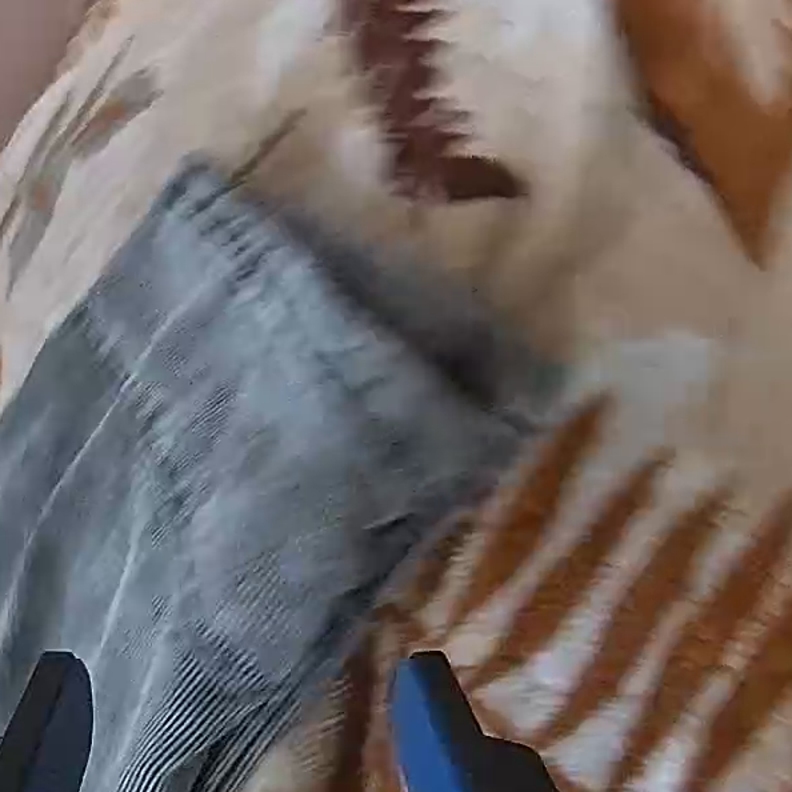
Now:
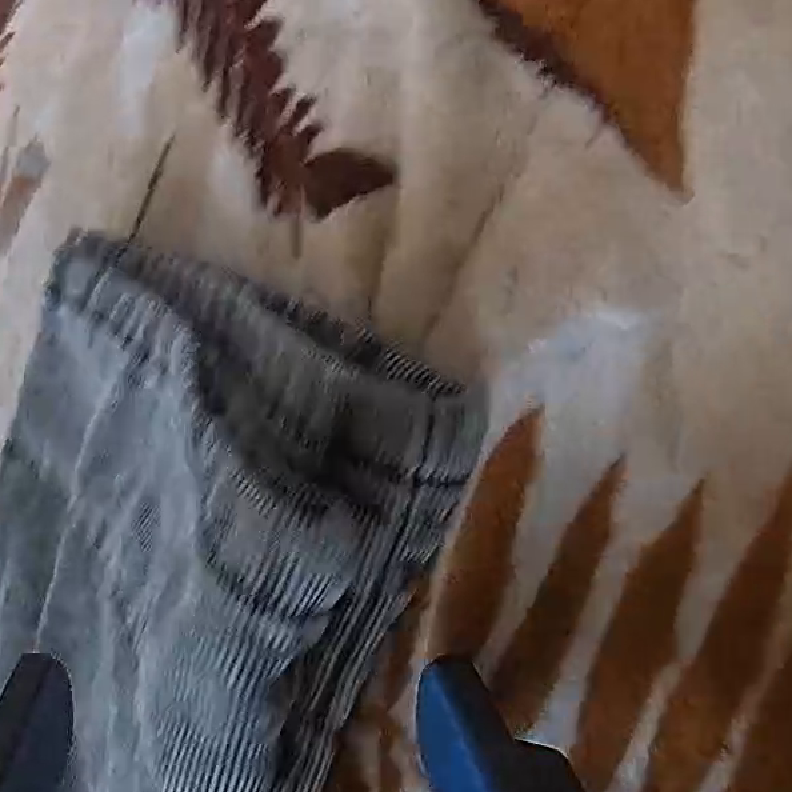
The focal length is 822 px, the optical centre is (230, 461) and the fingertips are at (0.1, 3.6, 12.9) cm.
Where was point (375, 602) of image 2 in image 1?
[438, 509]
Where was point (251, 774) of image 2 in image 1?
[276, 643]
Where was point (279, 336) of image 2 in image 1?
[394, 285]
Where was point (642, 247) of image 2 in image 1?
[722, 298]
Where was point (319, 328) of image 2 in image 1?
[428, 289]
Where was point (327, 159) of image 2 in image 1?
[464, 162]
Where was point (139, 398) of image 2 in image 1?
[233, 303]
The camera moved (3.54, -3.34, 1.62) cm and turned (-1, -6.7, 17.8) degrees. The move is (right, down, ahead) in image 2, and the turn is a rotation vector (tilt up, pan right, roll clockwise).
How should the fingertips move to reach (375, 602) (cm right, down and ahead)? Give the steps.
Match in image 1: (438, 509)
Lens distortion: small
With the camera's turn undone = (438, 509) rotated by (1, 6.7, -17.8) degrees = (545, 413)
Shift in y = 413 − 602 = -189 px
Pixels from centre = 413 − 461 = -48 px
Depth = (focal length × move down − pixels from centre × move ahead) / shift = (822 × (-3.34) − (-48) × 1.62) / (-189) = (-2745.48 − (-77.76)) / (-189) = -2667.72 / (-189) = 14.1 cm
Right of the camera = (x − centre x) × depth / focal length = (375 − 230) × 14.1 / 822 = 2.5 cm
Down from the camera = (y − centre y) × depth / focal length = (602 − 461) × 14.1 / 822 = 2.4 cm
From the fingertips = (right, down, depth) − fingertips = (2.5, 2.4, 14.1) − (0.1, 3.6, 12.9) = (2.4, -1.2, 1.2) cm
Would the fingertips close on that exact spot? maybe
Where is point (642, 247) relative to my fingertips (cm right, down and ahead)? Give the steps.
Match in image 1: (722, 298)
Lens distortion: too large to triangulate
Depth by eye ≈ 11.3 cm
Right of the camera ≈ 6.4 cm
Down from the camera ≈ -3.3 cm
From the fingertips = (right, down, depth) − fingertips = (6.4, -3.3, 11.3) − (0.1, 3.6, 12.9) = (6.3, -6.9, -1.6) cm
Would the fingertips close on that exact spot? no
